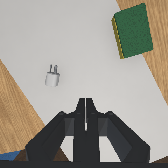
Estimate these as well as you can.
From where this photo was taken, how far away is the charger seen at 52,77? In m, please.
Around 0.212 meters.
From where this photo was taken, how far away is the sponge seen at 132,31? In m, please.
Around 0.194 meters.
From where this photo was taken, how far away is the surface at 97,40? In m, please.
Around 0.225 meters.
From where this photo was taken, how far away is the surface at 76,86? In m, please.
Around 0.244 meters.
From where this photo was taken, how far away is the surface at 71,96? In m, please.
Around 0.249 meters.
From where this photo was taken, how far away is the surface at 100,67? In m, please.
Around 0.235 meters.
